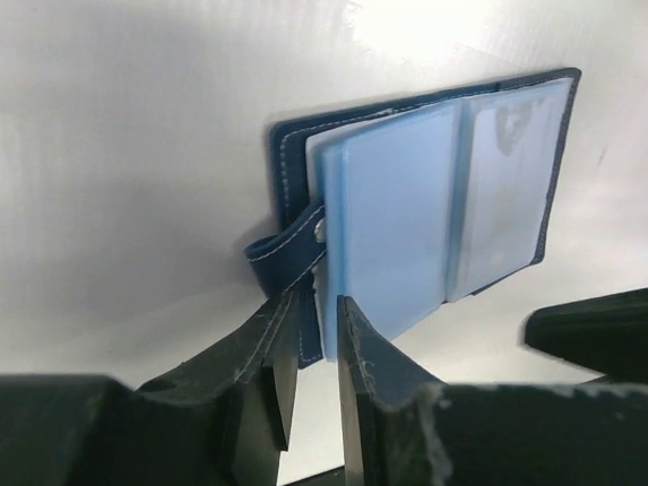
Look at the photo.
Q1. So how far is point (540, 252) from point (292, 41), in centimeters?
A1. 19.0 centimeters

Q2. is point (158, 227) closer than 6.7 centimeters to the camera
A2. nope

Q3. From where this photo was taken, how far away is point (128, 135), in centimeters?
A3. 12.1 centimeters

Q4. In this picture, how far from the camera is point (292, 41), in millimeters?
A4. 133 millimeters

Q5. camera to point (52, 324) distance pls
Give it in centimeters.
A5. 13.0 centimeters

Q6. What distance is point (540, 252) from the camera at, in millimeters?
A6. 251 millimeters

